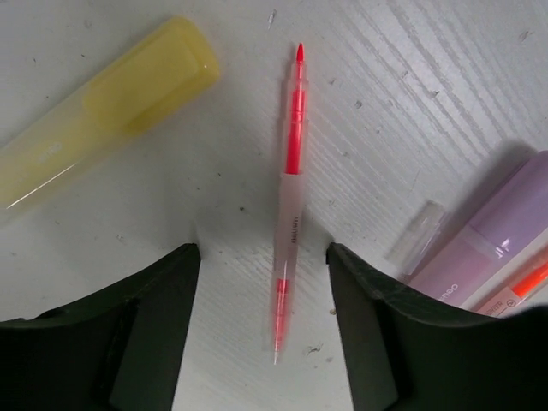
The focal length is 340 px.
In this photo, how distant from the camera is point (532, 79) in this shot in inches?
4.82

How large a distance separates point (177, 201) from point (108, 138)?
0.036 meters

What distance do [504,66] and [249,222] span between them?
0.373 ft

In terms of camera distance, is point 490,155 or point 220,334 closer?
point 490,155

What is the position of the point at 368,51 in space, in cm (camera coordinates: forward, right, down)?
(11.9, 3.3, -5.7)

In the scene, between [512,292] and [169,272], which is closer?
[169,272]

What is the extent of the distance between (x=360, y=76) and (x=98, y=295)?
0.111 meters

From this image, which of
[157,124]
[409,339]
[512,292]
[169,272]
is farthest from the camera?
[512,292]

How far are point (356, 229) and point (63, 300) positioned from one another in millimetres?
145

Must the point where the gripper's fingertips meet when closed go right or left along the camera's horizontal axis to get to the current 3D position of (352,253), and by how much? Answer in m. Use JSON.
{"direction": "right", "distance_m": 0.034}

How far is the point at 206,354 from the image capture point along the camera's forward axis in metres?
0.177

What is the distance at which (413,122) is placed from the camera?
0.129m

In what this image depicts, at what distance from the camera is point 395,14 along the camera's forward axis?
4.49 inches

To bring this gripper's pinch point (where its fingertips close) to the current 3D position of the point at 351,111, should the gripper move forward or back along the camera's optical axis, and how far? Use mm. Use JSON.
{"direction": "back", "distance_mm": 22}

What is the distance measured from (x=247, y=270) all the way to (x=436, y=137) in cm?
9.8

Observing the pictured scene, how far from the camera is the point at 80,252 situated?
0.152 metres

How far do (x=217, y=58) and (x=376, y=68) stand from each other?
57 mm

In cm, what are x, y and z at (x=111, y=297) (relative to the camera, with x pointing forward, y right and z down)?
(8.4, -4.2, 2.2)

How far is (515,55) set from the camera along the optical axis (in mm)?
119

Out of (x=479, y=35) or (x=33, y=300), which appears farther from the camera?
(x=33, y=300)

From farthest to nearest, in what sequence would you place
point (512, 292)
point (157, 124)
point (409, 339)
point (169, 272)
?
point (512, 292) → point (157, 124) → point (169, 272) → point (409, 339)

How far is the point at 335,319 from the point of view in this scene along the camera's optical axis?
16.8 centimetres

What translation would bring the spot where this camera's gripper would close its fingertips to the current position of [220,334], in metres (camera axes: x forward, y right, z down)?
(0.022, -0.023, 0.047)

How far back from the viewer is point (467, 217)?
142 millimetres

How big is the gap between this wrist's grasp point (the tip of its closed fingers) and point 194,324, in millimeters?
58

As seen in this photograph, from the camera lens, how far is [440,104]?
12.6cm

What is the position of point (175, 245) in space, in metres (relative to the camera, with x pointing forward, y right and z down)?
(0.150, -0.045, 0.016)
